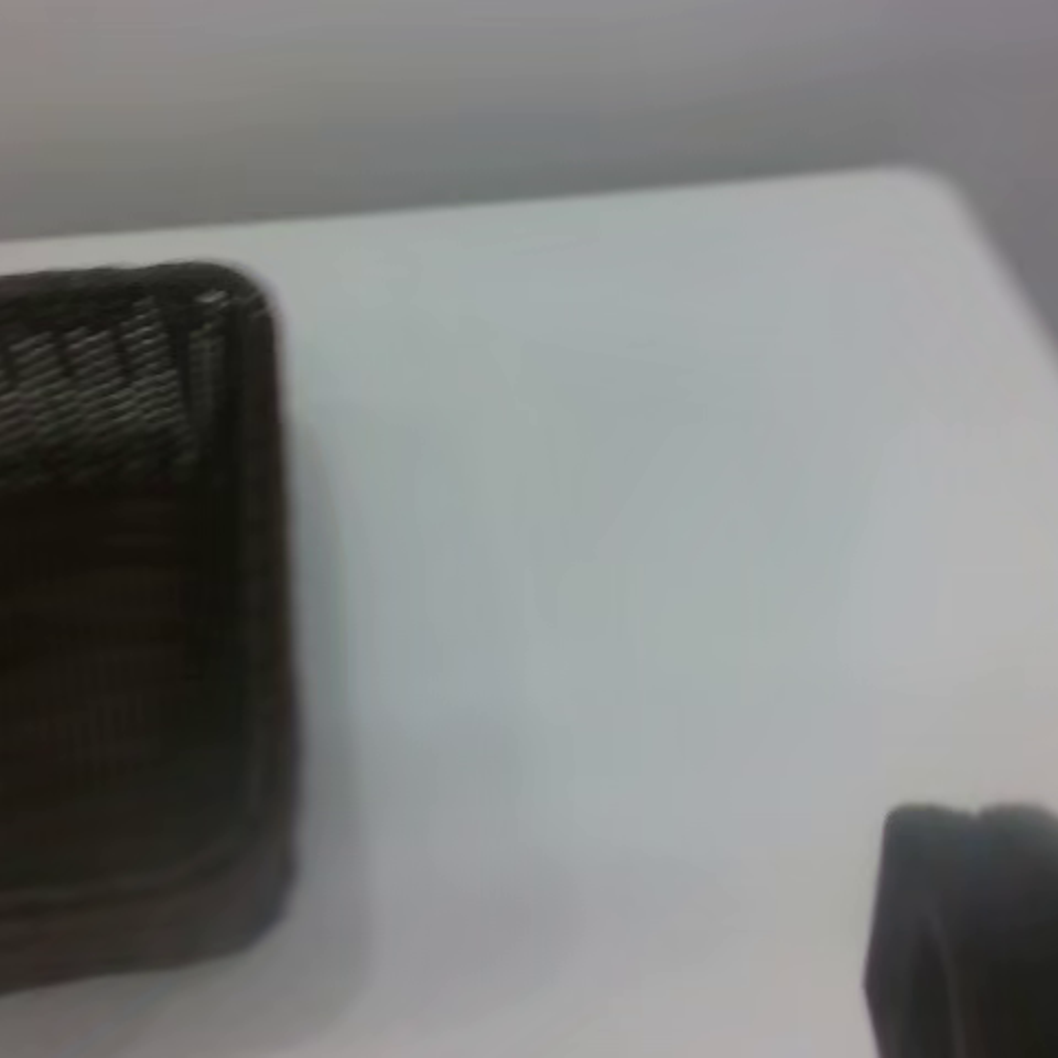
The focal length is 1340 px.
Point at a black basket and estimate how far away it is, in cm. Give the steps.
Position in the image: (20, 640)
Edges: (25, 274), (25, 988)
Apparent size = 988 − 274 = 714 px
True size ≈ 26.5 cm
Depth = focal length × true size ÷ apparent size = 1340 × 26.5 ÷ 714 = 49.7 cm
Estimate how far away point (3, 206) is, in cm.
72.2
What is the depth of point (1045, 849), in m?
0.115
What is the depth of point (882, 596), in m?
0.523
